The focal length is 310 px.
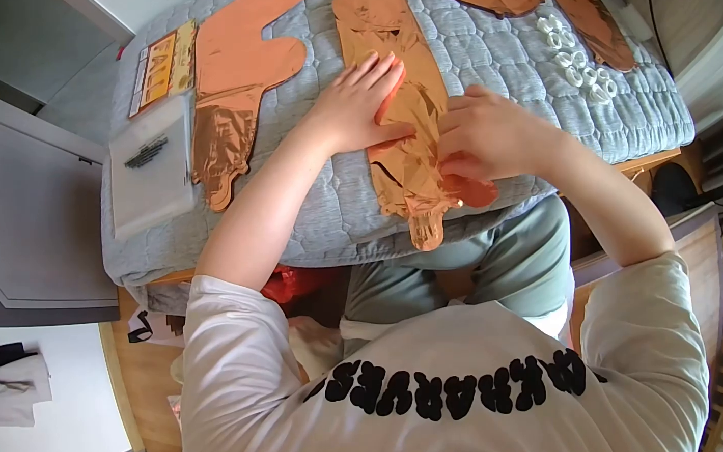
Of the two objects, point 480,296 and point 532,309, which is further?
point 480,296

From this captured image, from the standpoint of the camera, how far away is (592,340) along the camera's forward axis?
11.24 inches

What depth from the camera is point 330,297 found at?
115.7cm

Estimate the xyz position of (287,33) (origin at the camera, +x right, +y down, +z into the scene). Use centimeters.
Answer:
(-11.6, -31.7, 43.3)

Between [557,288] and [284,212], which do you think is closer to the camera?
[284,212]

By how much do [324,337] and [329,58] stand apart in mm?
558

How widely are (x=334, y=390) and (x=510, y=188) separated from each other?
31.2 cm

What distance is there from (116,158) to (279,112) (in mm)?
343

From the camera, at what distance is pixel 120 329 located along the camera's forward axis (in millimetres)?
1165

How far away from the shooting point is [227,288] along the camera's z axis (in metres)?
0.339

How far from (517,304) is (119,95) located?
86.9 centimetres

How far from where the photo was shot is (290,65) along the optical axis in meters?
0.419

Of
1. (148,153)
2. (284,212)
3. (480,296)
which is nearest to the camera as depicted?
(284,212)

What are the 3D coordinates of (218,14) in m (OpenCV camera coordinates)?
(-0.272, -0.414, 0.459)

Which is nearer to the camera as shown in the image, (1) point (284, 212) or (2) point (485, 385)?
(2) point (485, 385)

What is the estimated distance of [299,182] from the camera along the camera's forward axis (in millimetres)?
359

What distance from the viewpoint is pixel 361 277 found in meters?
0.608

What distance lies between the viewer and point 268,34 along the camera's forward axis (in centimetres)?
43.6

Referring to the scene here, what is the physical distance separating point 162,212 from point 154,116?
0.617 feet

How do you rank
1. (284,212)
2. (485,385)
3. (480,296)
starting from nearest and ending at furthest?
(485,385), (284,212), (480,296)

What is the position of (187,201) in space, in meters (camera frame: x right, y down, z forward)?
(-0.255, -0.034, 0.408)

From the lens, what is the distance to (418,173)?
14.59 inches

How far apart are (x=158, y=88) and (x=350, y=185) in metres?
0.421
